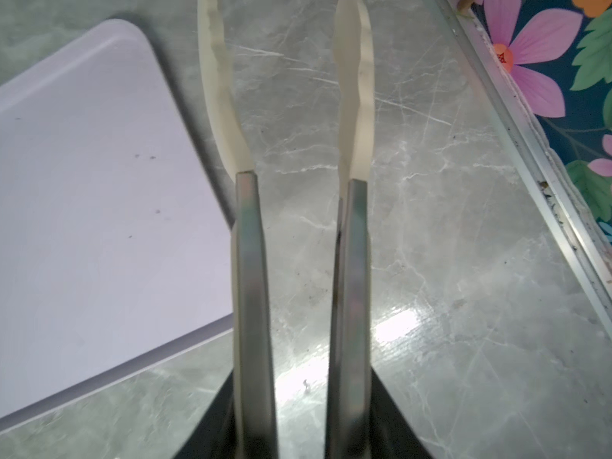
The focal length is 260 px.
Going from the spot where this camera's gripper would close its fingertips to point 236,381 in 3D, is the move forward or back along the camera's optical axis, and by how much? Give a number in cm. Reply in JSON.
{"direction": "back", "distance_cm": 3.3}

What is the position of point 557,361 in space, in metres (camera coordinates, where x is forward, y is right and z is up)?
(0.220, 0.208, -0.103)

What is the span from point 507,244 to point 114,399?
385 millimetres

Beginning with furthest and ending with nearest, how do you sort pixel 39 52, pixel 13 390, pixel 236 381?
pixel 13 390
pixel 39 52
pixel 236 381

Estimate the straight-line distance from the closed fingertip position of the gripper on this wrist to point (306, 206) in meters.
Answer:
0.144

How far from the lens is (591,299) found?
0.702 feet

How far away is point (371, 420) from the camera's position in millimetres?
65

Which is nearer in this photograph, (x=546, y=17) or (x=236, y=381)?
(x=236, y=381)

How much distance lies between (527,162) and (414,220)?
0.141 m

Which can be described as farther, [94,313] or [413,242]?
[94,313]

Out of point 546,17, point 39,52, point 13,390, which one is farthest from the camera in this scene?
point 13,390

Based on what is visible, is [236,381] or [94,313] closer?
[236,381]

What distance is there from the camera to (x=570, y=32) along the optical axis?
0.627ft

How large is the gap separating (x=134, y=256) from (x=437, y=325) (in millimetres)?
277

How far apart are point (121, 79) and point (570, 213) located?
1.443 ft

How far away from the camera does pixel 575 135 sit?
0.751 feet

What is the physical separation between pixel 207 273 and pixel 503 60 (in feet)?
1.113

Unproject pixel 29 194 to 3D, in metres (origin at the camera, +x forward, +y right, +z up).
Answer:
(0.239, -0.265, 0.031)

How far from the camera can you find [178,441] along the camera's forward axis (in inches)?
10.00

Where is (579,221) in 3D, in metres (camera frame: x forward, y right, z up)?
(0.255, 0.267, 0.008)

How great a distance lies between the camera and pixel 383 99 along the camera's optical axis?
211 mm

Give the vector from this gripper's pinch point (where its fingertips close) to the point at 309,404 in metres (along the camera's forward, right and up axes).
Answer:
(0.144, 0.006, -0.102)

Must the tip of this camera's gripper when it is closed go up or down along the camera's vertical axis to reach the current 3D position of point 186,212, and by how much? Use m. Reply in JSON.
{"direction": "up", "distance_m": 0.063}

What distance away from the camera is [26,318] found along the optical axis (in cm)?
25.1

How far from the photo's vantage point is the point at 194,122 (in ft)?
0.734

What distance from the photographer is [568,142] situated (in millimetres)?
237

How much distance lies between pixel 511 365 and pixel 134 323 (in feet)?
1.106
